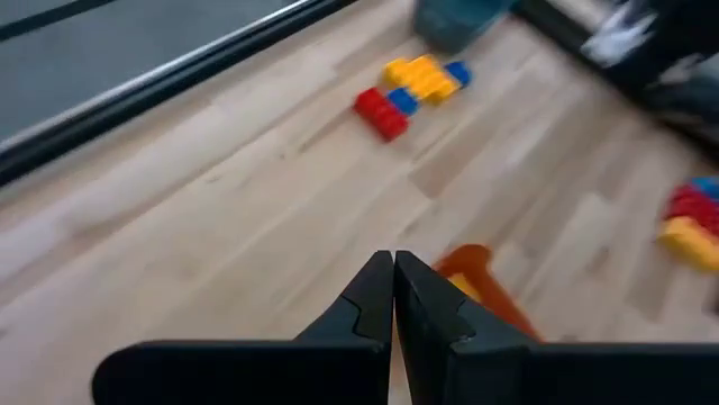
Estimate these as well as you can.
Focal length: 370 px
**Question:** How far off is the point at (64,178) from whoever took this picture (centimetres)? Round it. Answer in JSON.
**Answer:** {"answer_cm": 33}

**Question:** What's the length of the vector from the point at (305,200) to the point at (217,354) (centimetres)? Round it. Answer in JSON.
**Answer:** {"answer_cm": 34}

**Question:** Does the point at (79,245) fall at a range of less than 60cm from the camera? Answer in JSON.
**Answer:** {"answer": true}

**Question:** Please estimate how far the point at (114,209) lies from the point at (64,178). [centimetres] Round it. Answer in JSON.
**Answer:** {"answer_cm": 6}

**Question:** Is it the point at (636,209) or the point at (305,200) that's closer to the camera? Answer in JSON.
**Answer:** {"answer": "point at (305,200)"}

**Question:** Taking depth into account, what's the distance between the point at (80,45) and the point at (636,209) (centimetres)? Round it. Answer in JSON.
**Answer:** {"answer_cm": 185}

**Question:** How much farther than the point at (217,354) is the point at (114,209) from the camera (centimetres)? Round it. Answer in JSON.
**Answer:** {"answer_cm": 29}

